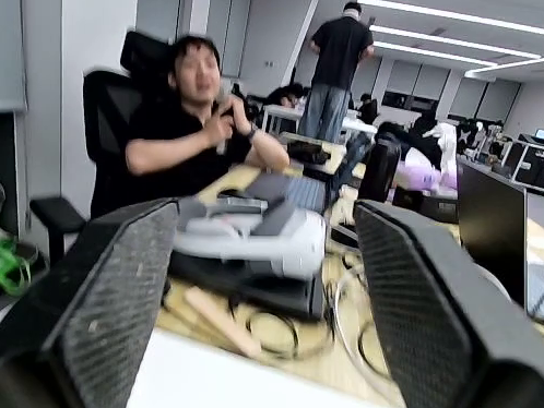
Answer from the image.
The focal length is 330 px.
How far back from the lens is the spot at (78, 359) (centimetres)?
Looks like 5.5 centimetres.
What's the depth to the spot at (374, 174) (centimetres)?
It's about 103.4 centimetres away.
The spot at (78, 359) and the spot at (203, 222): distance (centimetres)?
Around 56.2 centimetres.
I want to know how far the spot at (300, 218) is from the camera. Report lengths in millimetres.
Looks like 558 millimetres.
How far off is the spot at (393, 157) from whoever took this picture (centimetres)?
Depth: 101.2 centimetres.
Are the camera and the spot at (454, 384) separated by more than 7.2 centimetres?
No
